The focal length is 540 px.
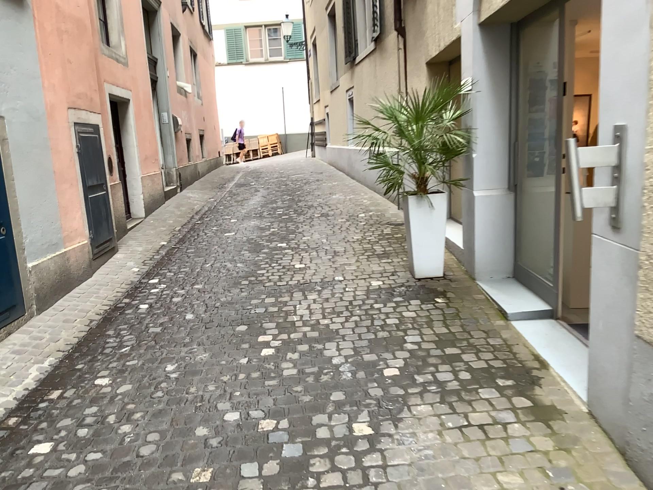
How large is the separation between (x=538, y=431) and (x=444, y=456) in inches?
17.9

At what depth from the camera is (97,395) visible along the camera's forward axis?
9.70 feet

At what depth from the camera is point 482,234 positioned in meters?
4.26

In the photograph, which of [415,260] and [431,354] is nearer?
[431,354]

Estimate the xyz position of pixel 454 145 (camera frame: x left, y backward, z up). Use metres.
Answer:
(-1.02, -4.18, 0.77)

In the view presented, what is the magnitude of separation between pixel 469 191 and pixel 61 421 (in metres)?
3.26

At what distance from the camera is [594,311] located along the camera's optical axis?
235 centimetres

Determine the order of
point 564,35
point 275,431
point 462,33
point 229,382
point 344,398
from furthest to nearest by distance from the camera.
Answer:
point 462,33
point 564,35
point 229,382
point 344,398
point 275,431

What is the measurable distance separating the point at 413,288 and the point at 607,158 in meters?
2.38

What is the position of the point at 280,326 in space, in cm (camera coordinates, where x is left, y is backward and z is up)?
(28, -371, -56)

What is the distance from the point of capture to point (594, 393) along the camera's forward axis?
2416mm

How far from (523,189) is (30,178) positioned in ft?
12.3

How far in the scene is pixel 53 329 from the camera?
3.84 meters

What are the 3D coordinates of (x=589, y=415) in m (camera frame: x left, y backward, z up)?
(-1.21, -2.44, -0.77)

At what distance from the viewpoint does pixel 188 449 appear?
2.42 meters

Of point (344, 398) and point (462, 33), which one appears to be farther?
point (462, 33)

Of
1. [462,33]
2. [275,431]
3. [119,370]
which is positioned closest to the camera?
[275,431]

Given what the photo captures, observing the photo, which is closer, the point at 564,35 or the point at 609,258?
the point at 609,258

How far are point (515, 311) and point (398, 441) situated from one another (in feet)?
5.34

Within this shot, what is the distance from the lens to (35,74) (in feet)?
13.5

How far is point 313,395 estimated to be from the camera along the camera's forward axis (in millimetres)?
2787

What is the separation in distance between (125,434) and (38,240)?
6.77 feet

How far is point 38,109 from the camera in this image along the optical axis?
414 centimetres
